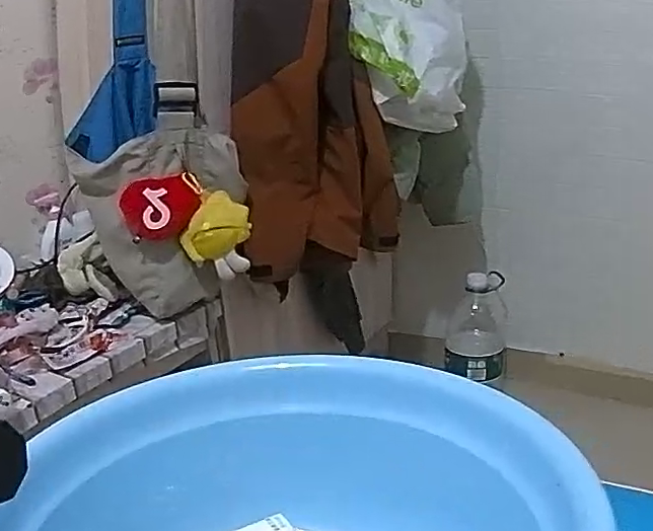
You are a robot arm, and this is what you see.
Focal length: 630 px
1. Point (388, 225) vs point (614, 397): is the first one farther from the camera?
No.
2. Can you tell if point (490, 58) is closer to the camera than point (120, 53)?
No.
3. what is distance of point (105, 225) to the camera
964 mm.
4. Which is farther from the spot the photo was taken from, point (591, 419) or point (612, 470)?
Point (591, 419).
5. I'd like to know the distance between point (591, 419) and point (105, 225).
1158 mm.
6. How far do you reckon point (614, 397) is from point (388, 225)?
793 mm.
